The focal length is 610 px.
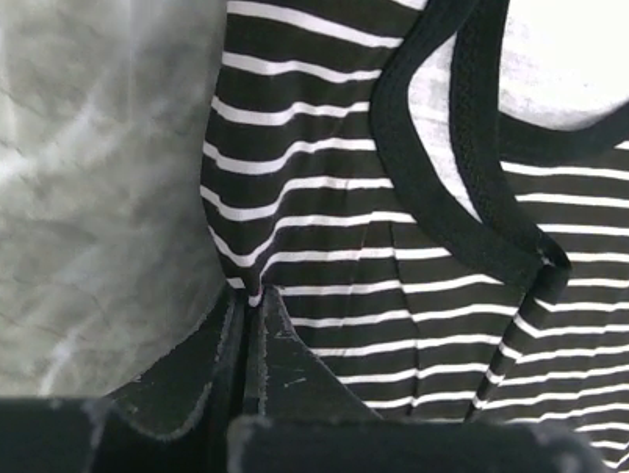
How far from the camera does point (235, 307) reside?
12.3 cm

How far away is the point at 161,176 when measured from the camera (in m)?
0.132

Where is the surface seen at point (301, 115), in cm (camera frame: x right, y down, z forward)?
(-0.3, -2.6, 13.3)

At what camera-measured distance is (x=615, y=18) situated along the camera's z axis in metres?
0.168

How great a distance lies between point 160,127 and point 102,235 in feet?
0.088

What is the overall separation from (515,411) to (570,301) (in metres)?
0.045

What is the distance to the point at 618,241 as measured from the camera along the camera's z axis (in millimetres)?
211

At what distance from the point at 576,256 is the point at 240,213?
0.407 ft

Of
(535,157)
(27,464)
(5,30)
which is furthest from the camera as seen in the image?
(535,157)

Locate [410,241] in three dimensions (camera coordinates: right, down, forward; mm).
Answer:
(26, 1, 168)

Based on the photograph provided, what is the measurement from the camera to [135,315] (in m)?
0.142

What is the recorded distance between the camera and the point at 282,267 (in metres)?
0.152

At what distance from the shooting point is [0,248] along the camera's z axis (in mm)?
122

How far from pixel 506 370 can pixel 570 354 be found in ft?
0.101

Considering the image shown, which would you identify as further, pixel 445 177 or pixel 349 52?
pixel 445 177

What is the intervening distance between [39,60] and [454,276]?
0.124m

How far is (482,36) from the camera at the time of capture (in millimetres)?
146

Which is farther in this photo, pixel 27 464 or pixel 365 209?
pixel 365 209

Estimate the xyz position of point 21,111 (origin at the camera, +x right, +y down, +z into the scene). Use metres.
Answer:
(-0.056, -0.024, 0.113)

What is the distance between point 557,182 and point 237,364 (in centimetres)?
12.7

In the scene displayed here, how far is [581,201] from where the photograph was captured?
0.194 meters

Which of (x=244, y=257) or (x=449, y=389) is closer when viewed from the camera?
(x=244, y=257)

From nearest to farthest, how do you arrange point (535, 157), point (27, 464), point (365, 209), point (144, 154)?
point (27, 464)
point (144, 154)
point (365, 209)
point (535, 157)
